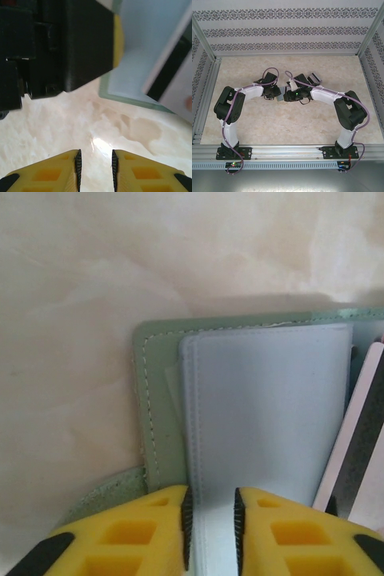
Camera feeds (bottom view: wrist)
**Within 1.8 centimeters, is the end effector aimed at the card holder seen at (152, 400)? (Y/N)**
N

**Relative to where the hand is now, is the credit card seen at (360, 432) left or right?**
right

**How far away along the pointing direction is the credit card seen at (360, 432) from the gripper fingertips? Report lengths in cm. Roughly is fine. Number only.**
2

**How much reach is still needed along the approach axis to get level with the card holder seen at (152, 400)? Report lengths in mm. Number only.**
9

